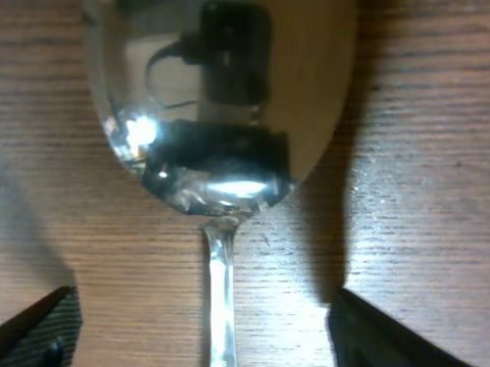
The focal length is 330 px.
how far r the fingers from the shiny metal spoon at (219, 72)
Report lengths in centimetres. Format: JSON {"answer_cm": 6.7}
